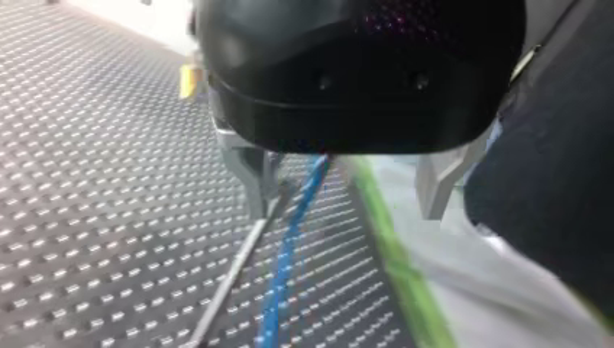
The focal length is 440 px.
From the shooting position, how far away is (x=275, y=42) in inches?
3.04

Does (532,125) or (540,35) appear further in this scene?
(540,35)

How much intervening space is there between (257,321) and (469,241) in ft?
1.68

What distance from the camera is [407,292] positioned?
44.9cm

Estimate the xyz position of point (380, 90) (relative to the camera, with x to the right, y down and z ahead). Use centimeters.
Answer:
(1.3, -1.8, 8.3)

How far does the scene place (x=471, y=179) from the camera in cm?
89.4

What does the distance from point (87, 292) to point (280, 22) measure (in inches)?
9.58

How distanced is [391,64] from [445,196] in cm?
9.2

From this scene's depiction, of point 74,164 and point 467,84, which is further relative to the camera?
point 74,164

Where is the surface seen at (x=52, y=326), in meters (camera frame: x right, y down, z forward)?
(-0.137, 0.074, 0.234)

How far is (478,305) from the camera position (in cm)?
50.3

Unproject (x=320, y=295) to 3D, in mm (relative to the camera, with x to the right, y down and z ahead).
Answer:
(7, 91, 372)

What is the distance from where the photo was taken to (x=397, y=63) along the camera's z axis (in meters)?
0.08

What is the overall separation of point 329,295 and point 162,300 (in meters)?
0.15

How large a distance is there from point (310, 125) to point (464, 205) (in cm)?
87.7

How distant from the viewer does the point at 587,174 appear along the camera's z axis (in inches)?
29.41

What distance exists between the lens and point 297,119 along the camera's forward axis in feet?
0.28

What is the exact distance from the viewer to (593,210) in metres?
0.74

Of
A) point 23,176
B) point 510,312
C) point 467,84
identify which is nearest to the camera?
point 467,84

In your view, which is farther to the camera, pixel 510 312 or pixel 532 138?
pixel 532 138

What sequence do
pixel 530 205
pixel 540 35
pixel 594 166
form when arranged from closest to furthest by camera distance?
pixel 594 166, pixel 530 205, pixel 540 35

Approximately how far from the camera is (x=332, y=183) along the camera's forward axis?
1.974 feet

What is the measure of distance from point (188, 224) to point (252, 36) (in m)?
0.31
